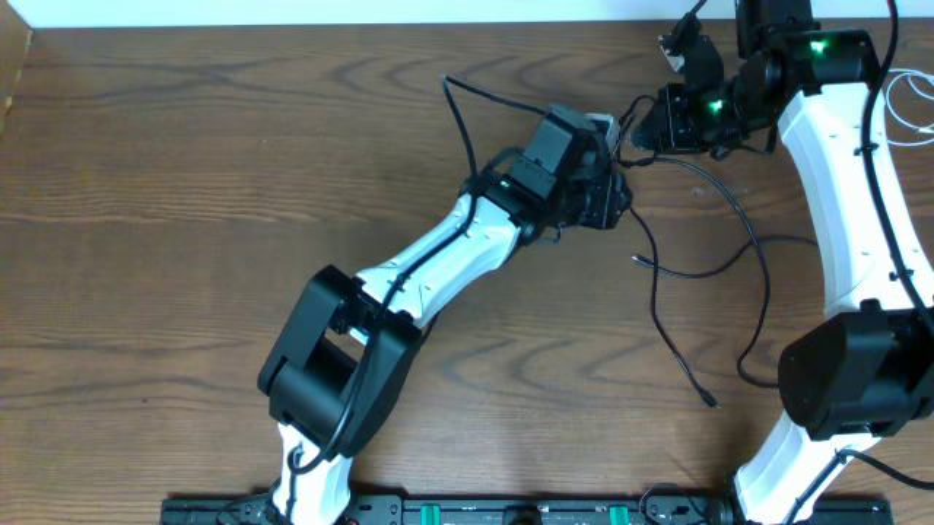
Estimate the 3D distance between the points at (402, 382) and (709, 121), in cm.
39.4
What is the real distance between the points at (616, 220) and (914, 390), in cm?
36.5
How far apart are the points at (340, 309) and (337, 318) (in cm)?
1.2
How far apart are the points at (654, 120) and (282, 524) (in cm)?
58.2
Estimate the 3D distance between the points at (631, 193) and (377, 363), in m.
0.468
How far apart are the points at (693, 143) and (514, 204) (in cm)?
20.6
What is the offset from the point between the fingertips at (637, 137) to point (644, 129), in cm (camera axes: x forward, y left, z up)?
-2.2, -0.3, 0.6
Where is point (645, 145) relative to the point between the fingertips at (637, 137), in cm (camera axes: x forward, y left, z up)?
-2.2, -0.4, -1.2
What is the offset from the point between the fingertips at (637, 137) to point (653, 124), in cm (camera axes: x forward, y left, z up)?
-2.7, -1.1, 1.0
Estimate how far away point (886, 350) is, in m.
0.434
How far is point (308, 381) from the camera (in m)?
0.496
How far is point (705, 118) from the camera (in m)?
0.653
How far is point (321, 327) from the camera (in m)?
0.482
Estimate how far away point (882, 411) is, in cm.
48.3
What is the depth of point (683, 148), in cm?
67.5
